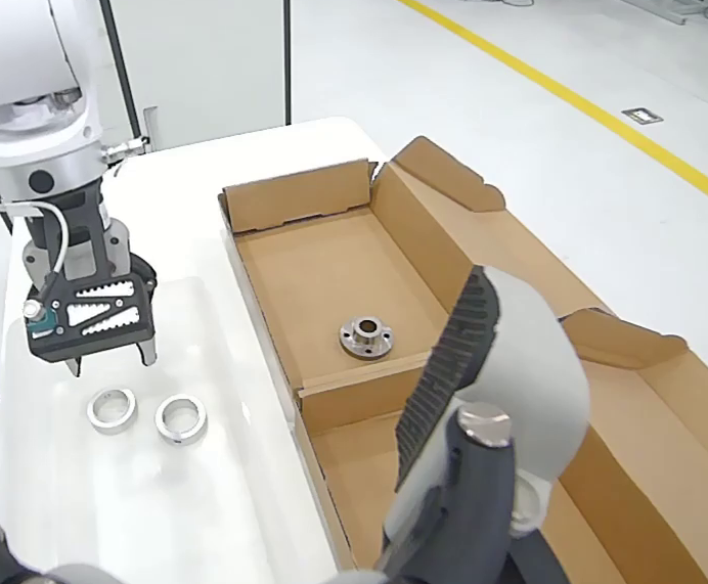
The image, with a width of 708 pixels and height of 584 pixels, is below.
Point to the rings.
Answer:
(109, 408)

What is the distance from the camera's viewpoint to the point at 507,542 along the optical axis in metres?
0.077

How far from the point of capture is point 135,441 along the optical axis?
44.3cm

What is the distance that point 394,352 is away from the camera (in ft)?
1.794

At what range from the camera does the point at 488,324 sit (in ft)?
0.323

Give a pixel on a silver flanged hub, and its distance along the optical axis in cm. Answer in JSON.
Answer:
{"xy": [366, 333], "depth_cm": 53.6}

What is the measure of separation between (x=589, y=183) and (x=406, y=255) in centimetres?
159.1

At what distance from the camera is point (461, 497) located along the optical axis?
0.077 meters

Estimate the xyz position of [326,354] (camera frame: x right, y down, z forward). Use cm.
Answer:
(-3.3, 6.6, 53.6)

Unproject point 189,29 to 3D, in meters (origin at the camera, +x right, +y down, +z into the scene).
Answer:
(-0.330, -0.535, 0.937)

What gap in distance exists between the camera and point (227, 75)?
103.3cm

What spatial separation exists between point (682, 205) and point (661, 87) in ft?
3.024

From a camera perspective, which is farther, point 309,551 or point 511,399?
point 309,551

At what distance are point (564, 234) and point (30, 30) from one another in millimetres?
1789

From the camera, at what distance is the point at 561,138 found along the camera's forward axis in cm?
220.2

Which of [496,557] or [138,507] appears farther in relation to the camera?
[138,507]

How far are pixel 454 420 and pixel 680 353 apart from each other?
64.1cm

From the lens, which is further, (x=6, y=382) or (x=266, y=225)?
(x=266, y=225)

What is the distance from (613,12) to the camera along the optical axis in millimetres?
3207
